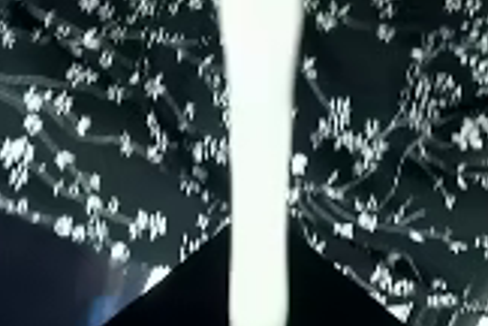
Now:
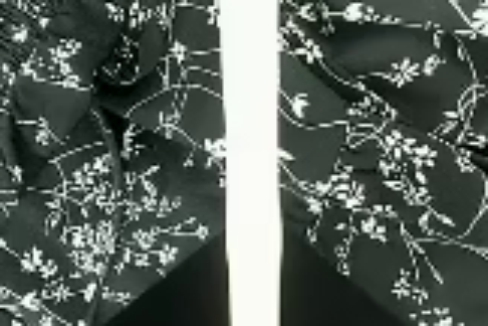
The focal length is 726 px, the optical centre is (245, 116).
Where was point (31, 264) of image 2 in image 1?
[89, 6]
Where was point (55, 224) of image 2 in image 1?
out of view
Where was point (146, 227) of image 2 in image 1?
out of view
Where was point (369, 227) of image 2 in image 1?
out of view
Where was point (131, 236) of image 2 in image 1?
out of view
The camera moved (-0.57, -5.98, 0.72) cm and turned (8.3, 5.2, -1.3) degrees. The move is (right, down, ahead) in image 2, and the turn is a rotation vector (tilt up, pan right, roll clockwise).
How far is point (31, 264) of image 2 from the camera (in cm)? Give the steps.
Same point in image 1: (89, 6)
Lens distortion: small
Corrected for the turn = (89, 6) rotated by (-8.3, -5.2, 1.3) degrees = (22, 106)
Parallax in y = 106 − 264 = -158 px
Pixels from centre = 106 − 116 = -10 px
Depth = (focal length × move down − pixels from centre × move ahead) ÷ parallax = (726 × (-5.98) − (-10) × 0.72) ÷ (-158) = (-4341.48 − (-7.2)) ÷ (-158) = -4334.28 ÷ (-158) = 27.4 cm
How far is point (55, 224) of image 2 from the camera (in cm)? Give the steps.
Same point in image 1: out of view, so can't triangulate
Depth ≈ 27.1 cm
